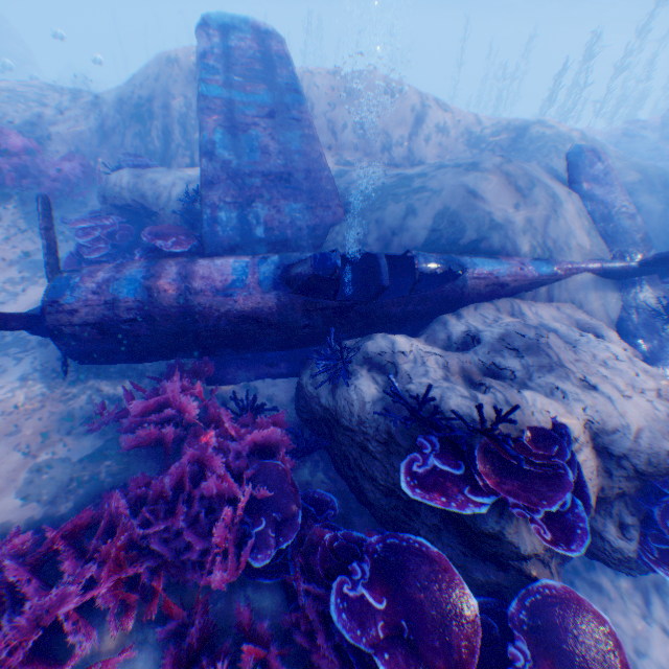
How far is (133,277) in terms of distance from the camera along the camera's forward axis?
14.1 ft

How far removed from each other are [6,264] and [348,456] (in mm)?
7928

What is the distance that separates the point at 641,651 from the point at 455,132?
34.3ft

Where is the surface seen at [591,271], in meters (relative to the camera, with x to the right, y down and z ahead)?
(4.03, -0.99, 5.26)

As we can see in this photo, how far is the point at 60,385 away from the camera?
15.7 ft

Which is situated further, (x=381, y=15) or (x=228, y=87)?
(x=381, y=15)

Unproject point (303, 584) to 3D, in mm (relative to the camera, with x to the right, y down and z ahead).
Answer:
(-274, 2226, 2975)

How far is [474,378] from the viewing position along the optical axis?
3.88 meters

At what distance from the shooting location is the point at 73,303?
417 centimetres

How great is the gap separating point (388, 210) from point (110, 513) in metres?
5.73

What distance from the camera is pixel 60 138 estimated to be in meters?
9.48

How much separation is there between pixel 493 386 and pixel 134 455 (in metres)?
4.29

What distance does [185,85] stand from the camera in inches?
358

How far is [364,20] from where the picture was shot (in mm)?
64688

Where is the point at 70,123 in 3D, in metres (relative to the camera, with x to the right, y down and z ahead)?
(-7.64, -6.10, 9.68)

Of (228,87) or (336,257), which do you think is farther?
(228,87)

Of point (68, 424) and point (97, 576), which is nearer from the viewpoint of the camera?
point (97, 576)

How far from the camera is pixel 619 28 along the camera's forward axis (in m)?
49.2

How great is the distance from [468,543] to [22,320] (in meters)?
5.79

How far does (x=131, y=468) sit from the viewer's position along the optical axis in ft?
13.1

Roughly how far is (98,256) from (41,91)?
9302 mm

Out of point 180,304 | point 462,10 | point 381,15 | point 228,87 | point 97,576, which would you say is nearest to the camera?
point 97,576

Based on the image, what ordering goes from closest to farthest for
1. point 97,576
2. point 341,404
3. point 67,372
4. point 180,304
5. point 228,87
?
point 97,576, point 341,404, point 180,304, point 67,372, point 228,87
